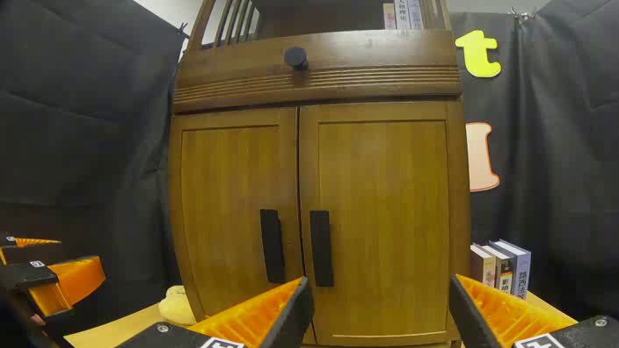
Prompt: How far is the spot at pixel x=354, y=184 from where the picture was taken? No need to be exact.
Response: approximately 45cm

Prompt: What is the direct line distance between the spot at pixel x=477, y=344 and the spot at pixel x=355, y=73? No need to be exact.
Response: approximately 47cm

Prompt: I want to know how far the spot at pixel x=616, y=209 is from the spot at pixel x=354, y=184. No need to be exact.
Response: approximately 80cm

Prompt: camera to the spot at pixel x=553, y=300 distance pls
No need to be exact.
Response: approximately 62cm

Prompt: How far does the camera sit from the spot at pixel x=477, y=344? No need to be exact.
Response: approximately 8cm

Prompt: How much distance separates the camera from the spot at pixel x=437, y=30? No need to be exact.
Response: approximately 43cm

